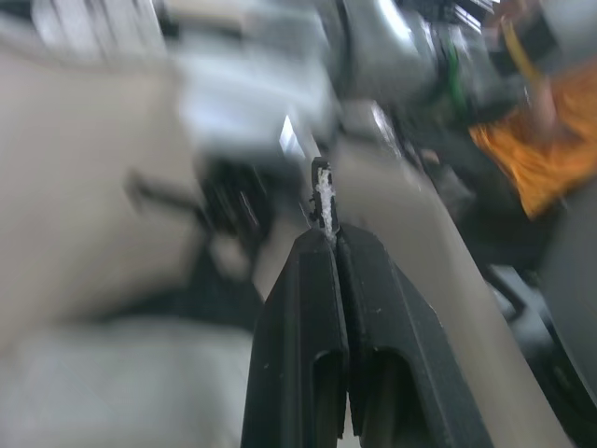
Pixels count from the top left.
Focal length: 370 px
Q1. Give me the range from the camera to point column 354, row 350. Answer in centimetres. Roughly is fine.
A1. 6cm.

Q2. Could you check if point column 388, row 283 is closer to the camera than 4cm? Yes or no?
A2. No.

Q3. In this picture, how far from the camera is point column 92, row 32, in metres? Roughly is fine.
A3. 0.34m.

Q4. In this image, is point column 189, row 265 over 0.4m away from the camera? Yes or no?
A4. No.

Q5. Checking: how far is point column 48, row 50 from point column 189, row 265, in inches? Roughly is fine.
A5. 11in.

